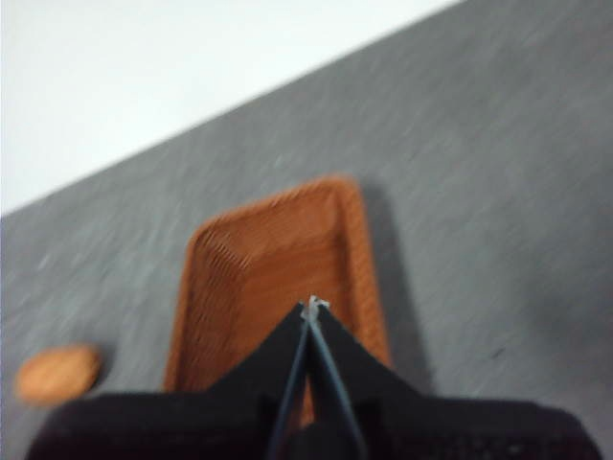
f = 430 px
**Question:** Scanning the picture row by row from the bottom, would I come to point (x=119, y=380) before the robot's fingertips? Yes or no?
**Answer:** Yes.

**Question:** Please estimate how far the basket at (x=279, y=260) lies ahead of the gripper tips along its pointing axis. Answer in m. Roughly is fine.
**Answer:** ~0.31 m.

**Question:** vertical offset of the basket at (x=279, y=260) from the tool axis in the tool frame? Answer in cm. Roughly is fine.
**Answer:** Down: 13 cm.

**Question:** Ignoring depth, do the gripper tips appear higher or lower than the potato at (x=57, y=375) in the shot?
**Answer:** Higher.

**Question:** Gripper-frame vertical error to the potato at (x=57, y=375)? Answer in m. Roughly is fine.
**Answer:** Down: 0.24 m.

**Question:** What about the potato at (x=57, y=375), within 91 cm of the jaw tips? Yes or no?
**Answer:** Yes.

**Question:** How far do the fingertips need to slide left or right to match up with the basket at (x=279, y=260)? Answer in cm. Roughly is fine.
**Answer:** Left: 4 cm.

